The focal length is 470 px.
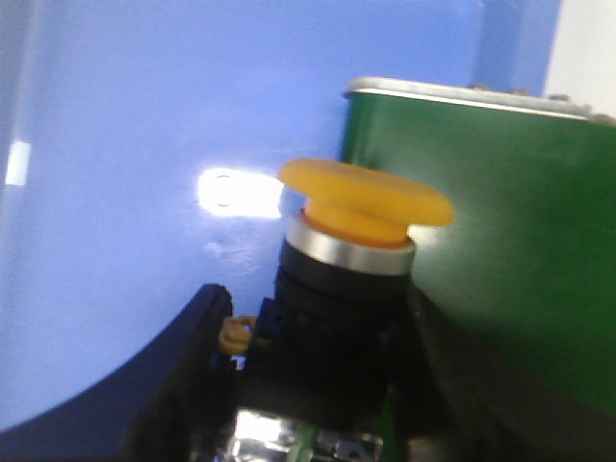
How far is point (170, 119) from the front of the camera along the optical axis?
0.226m

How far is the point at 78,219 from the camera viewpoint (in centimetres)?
23.0

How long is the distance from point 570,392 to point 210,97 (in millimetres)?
186

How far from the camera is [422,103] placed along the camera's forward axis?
0.153 m

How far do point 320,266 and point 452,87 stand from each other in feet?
0.286

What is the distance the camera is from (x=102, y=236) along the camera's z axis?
0.754 ft

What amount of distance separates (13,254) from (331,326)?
8.03 inches

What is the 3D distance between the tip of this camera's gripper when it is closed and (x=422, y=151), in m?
0.074

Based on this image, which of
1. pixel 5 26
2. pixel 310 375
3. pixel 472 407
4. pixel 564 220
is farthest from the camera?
pixel 5 26

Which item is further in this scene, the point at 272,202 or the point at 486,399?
the point at 272,202

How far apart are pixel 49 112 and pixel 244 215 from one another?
10.6cm

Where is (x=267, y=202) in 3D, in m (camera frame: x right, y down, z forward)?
(-0.020, -0.004, 0.225)

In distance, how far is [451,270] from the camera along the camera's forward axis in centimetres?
15.3

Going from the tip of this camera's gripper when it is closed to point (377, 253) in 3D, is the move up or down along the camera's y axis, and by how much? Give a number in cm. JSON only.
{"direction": "up", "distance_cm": 2.4}

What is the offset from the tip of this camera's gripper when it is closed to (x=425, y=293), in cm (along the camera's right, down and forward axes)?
(3.8, -0.7, 3.7)

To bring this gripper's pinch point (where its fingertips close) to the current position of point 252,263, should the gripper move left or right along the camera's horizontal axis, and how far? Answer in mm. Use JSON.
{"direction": "left", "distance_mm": 26}

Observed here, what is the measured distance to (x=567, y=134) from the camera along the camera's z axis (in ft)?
0.493

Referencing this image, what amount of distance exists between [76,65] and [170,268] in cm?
10.6

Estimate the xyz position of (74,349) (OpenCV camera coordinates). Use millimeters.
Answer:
(-114, 67, 233)

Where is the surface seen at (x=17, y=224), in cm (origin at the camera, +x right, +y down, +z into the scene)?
(-14.0, 0.6, 23.1)

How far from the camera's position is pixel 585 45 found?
216mm

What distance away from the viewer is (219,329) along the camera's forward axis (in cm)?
10.9

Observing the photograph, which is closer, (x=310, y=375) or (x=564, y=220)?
(x=310, y=375)

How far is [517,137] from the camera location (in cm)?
15.1

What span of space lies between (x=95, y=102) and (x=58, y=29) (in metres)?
0.039

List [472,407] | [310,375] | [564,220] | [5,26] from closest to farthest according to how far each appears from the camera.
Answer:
1. [472,407]
2. [310,375]
3. [564,220]
4. [5,26]

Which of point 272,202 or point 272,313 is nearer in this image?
point 272,313
